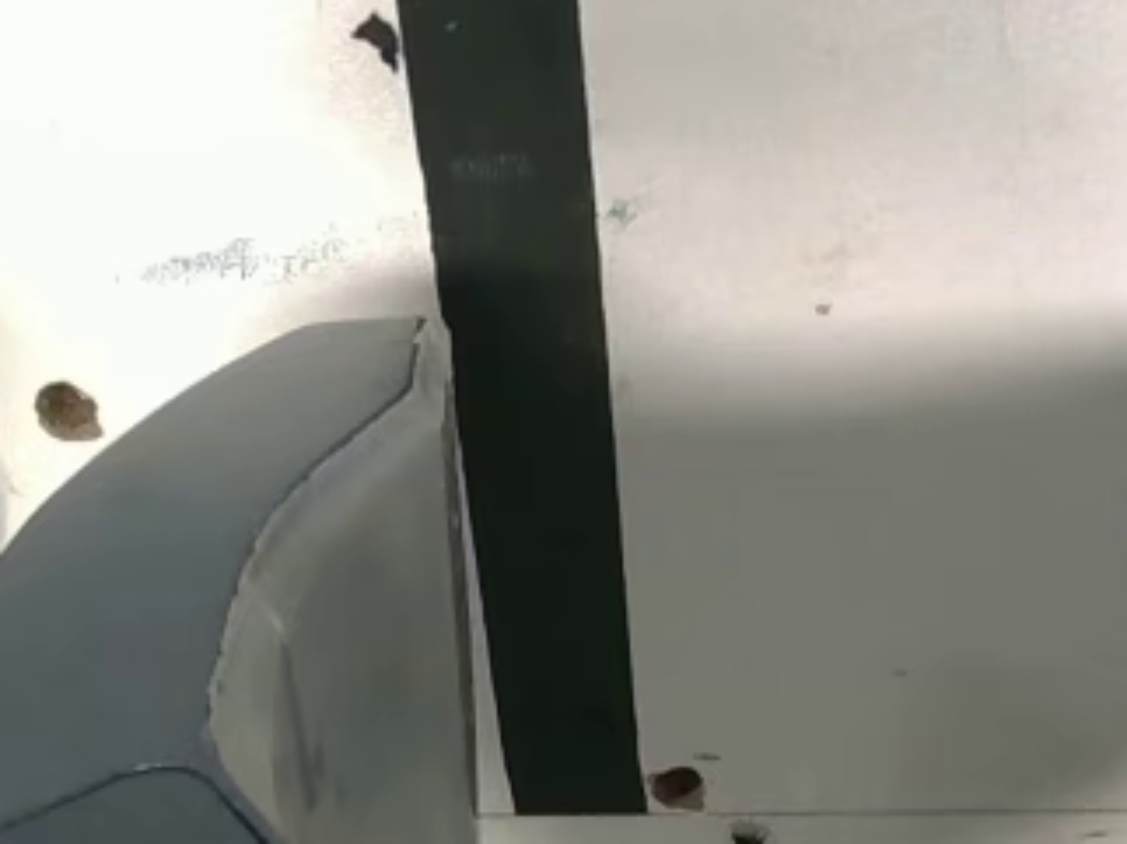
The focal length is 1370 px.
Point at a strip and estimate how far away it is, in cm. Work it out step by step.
Position in the image: (512, 285)
Endpoints: (434, 266), (597, 252)
Size in pixels = sqrt((597 - 434)^2 + (266 - 252)^2) = 164 px
True size: about 2.0 cm
Distance = focal length * true size / size in pixels = 1370 * 2.0 / 164 = 16.7 cm
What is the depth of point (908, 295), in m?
0.163
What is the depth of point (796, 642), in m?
0.188
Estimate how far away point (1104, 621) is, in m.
0.181
